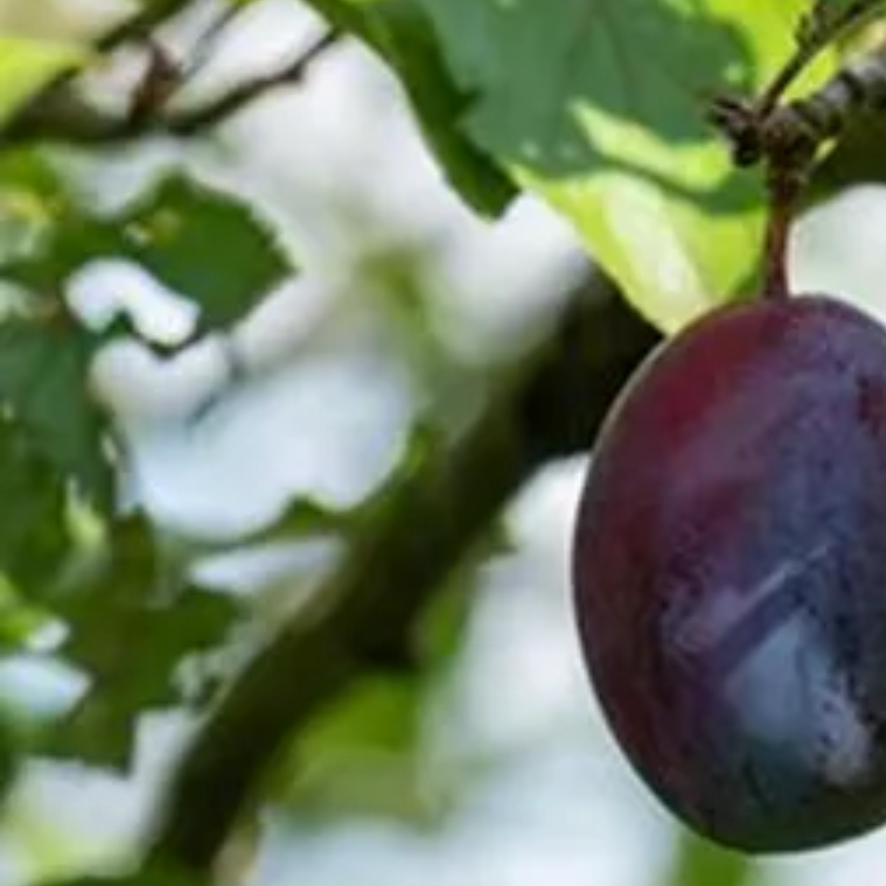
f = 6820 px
The dark plum in background at (789, 572) lies at a distance from the plum stem at (779, 236) of about 3.7 cm.
From where the picture was taken, the dark plum in background at (789, 572) is about 52.5 cm away.
